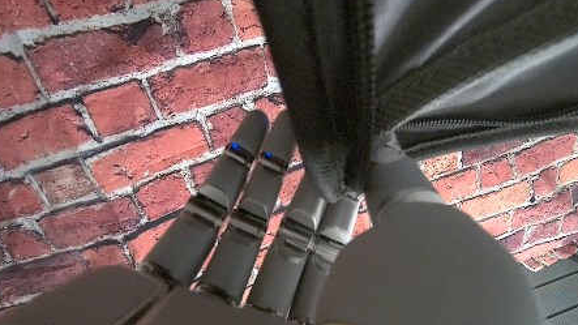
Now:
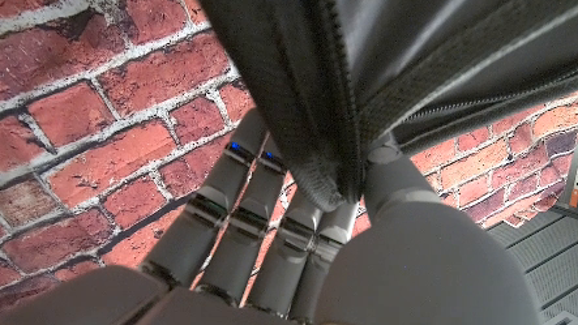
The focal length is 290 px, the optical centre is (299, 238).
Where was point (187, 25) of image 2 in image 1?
[233, 41]
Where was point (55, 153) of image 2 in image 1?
[100, 142]
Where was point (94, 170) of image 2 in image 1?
[132, 161]
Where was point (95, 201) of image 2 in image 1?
[129, 190]
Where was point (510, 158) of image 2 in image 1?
[533, 200]
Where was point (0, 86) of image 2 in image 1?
[63, 77]
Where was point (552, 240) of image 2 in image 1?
[572, 291]
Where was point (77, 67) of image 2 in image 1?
[131, 67]
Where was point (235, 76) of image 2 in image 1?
[271, 91]
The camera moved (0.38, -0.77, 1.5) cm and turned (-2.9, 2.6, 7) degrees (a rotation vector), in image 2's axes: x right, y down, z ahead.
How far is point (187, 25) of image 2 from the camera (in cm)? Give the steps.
Same point in image 1: (233, 41)
Lens distortion: small, but non-square pixels can throw off triangulation
Depth: about 43.1 cm
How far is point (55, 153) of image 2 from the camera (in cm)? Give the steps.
Same point in image 1: (100, 142)
Lens distortion: small, but non-square pixels can throw off triangulation
Depth: about 41.0 cm
